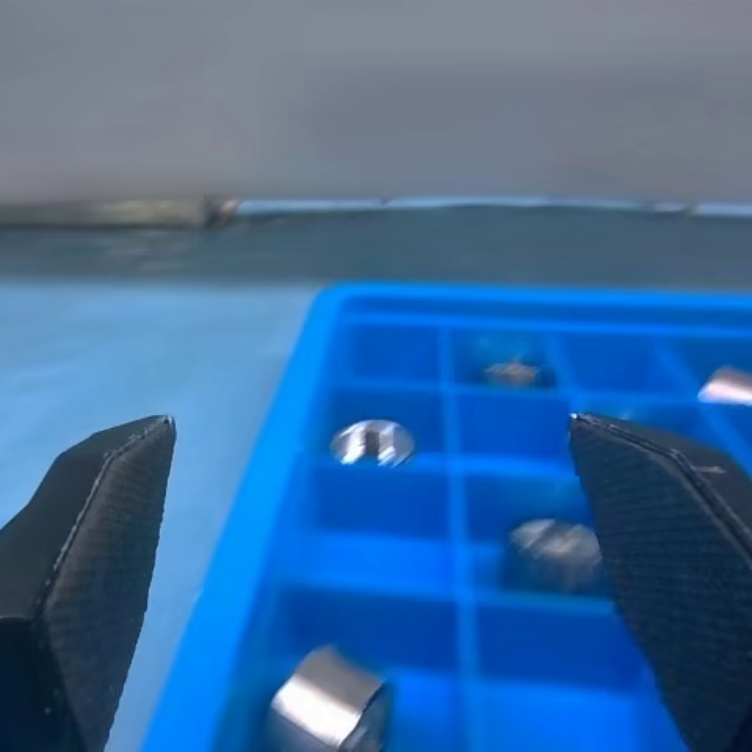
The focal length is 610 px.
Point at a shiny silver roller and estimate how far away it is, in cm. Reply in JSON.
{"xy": [332, 705], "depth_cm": 14.3}
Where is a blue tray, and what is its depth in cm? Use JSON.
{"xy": [368, 560], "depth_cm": 21.6}
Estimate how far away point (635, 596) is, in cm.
8.3
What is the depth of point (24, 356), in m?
0.384
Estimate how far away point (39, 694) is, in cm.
6.2
